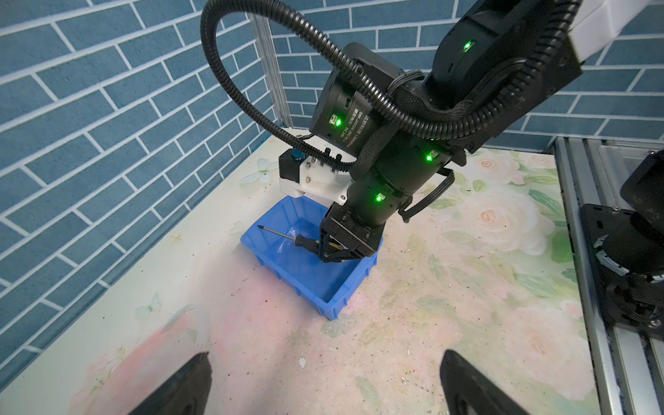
Quick one: depth of the surface at (270,238)? 43.2 cm
Estimate depth: the surface at (292,265). 40.7 cm
Which of the surface at (173,134) and the surface at (371,268) is the camera farther from? the surface at (173,134)
Please determine how far apart the surface at (292,265) and the surface at (416,393) are. 24.2 cm
I need the depth offset of the surface at (496,273) relative to the surface at (416,393), please. 7.5 cm
Give me the range from the camera to the surface at (139,113). 43.7 cm
How long would a straight line from the surface at (139,113) to the surface at (173,134) be? 6.7 cm
